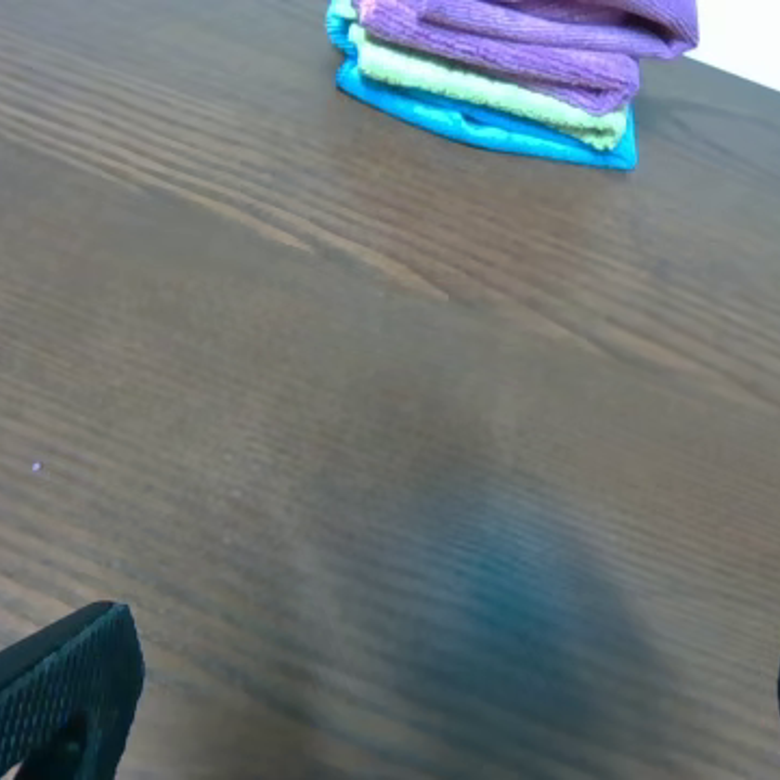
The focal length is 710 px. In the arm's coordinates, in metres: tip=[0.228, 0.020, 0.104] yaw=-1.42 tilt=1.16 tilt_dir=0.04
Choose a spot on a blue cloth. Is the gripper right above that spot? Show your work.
Blue cloth: pixel (495, 131)
Where the gripper would land: below the picture
Error right in the picture ≈ 0.049 m
Error up in the picture ≈ 0.315 m
Picture right, in the arm's axes = (cos(yaw), sin(yaw)) = (cos(-1.42), sin(-1.42)) = (0.150, -0.989)
Picture up, in the arm's axes = (-sin(yaw), cos(yaw)) = (0.989, 0.150)
Move = error right × picture right + error up × picture up = 0.049 × (0.150, -0.989) + 0.315 × (0.989, 0.150) = (0.319, -0.001) m
Goal = tip + move = (0.228, 0.020) + (0.319, -0.001) = (0.547, 0.019) m
Distance to move = √(0.319² + (-0.001)²) = 0.319 m
Lined up (within 0.02 m)? 0.319 ≥ 0.02, so no
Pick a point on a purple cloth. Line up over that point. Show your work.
Purple cloth: pixel (562, 44)
Where the gripper would land: below the picture
Error right in the picture ≈ 0.069 m
Error up in the picture ≈ 0.322 m
Picture right, in the arm's axes = (cos(yaw), sin(yaw)) = (cos(-1.42), sin(-1.42)) = (0.150, -0.989)
Picture up, in the arm's axes = (-sin(yaw), cos(yaw)) = (0.989, 0.150)
Move = error right × picture right + error up × picture up = 0.069 × (0.150, -0.989) + 0.322 × (0.989, 0.150) = (0.329, -0.020) m
Goal = tip + move = (0.228, 0.020) + (0.329, -0.020) = (0.557, 0.000) m
Distance to move = √(0.329² + (-0.020)²) = 0.330 m
Lined up before moving (within 0.02 m)? 0.330 ≥ 0.02, so no
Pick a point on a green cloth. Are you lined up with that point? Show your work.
Green cloth: pixel (393, 66)
Where the gripper would land: below the picture
Error right in the picture ≈ -0.011 m
Error up in the picture ≈ 0.320 m
Picture right, in the arm's axes = (cos(yaw), sin(yaw)) = (cos(-1.42), sin(-1.42)) = (0.150, -0.989)
Picture up, in the arm's axes = (-sin(yaw), cos(yaw)) = (0.989, 0.150)
Move = error right × picture right + error up × picture up = -0.011 × (0.150, -0.989) + 0.320 × (0.989, 0.150) = (0.315, 0.059) m
Goal = tip + move = (0.228, 0.020) + (0.315, 0.059) = (0.543, 0.079) m
Distance to move = √(0.315² + 0.059²) = 0.320 m
Lined up (within 0.02 m)? 0.320 ≥ 0.02, so no
